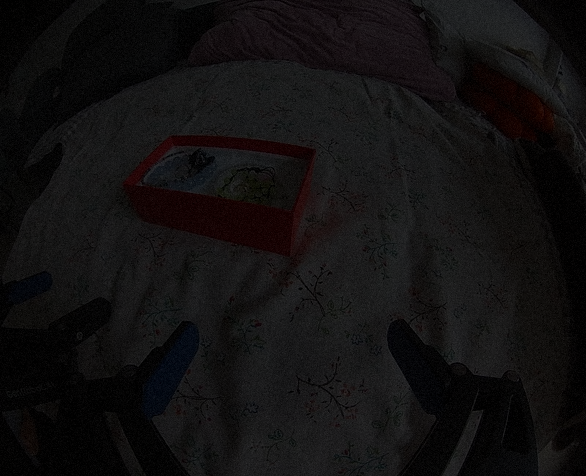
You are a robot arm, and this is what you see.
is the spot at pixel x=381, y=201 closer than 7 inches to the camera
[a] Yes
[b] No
b
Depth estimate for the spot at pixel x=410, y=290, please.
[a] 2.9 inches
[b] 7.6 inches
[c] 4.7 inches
b
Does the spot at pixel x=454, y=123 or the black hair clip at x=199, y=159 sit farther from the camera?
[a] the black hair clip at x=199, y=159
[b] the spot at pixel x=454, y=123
b
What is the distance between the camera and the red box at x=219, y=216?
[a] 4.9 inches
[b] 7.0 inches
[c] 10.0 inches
b
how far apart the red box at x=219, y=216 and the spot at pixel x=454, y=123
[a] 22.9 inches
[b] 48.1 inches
a
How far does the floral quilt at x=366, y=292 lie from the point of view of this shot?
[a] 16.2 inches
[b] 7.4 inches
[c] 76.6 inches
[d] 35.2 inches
b
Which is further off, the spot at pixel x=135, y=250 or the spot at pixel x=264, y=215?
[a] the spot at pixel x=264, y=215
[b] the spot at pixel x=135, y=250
b
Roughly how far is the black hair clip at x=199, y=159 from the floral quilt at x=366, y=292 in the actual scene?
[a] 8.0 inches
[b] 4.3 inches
a
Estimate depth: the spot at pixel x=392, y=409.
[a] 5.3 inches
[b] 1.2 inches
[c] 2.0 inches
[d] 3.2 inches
a
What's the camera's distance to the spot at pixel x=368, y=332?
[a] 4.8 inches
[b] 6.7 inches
b
